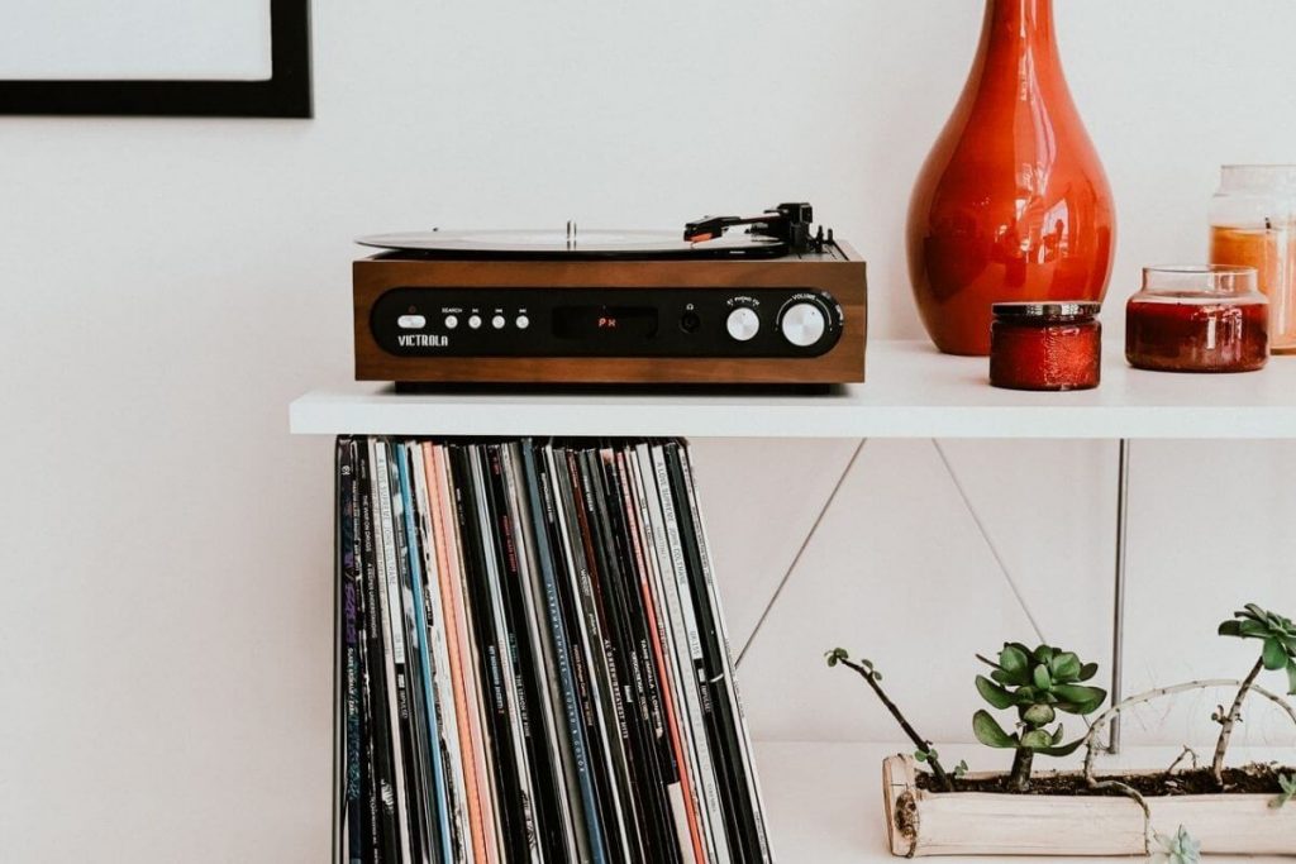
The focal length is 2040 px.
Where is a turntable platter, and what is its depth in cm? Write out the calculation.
Location: (577, 246)
Edges: (356, 240), (784, 246)
Span in pixels = √((784 − 356)² + (246 − 240)²) = 428 px
Real span ≈ 29.4 cm
Distance = focal length × real span ÷ span in pixels = 2040 × 29.4 ÷ 428 = 140.1 cm
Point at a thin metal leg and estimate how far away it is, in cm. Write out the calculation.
Location: (1120, 593)
Edges: (1115, 752), (1125, 438)
Span in pixels = √((1125 − 1115)² + (752 − 438)²) = 314 px
Real span ≈ 26.8 cm
Distance = focal length × real span ÷ span in pixels = 2040 × 26.8 ÷ 314 = 174.1 cm
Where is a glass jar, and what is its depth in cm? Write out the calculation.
Location: (1197, 320)
Edges: (1125, 323), (1267, 318)
Span in pixels = √((1267 − 1125)² + (323 − 318)²) = 142 px
Real span ≈ 10.4 cm
Distance = focal length × real span ÷ span in pixels = 2040 × 10.4 ÷ 142 = 149.4 cm
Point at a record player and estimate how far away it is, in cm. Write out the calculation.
Location: (613, 305)
Edges: (357, 309), (862, 301)
Span in pixels = √((862 − 357)² + (309 − 301)²) = 505 px
Real span ≈ 34.2 cm
Distance = focal length × real span ÷ span in pixels = 2040 × 34.2 ÷ 505 = 138.2 cm
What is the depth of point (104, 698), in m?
1.826
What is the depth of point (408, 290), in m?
1.376
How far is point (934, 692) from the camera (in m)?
1.805
